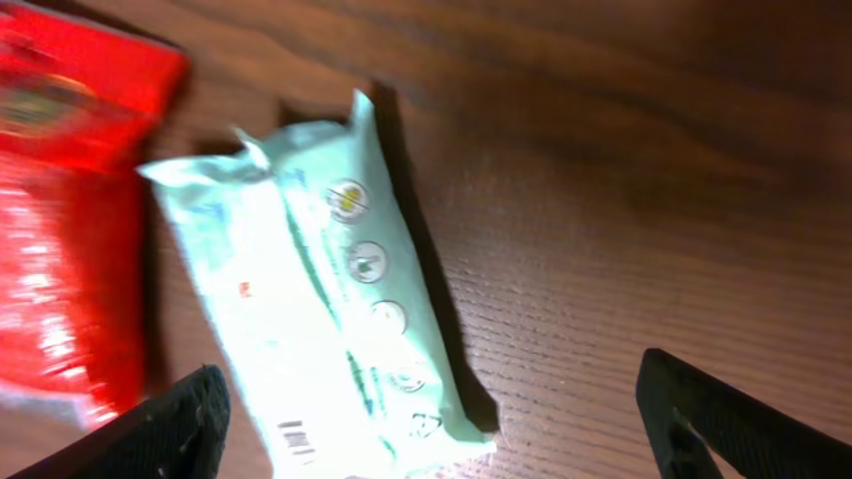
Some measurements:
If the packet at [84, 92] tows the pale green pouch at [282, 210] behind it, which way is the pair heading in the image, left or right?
left
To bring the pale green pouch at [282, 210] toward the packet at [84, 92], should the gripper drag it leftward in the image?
yes
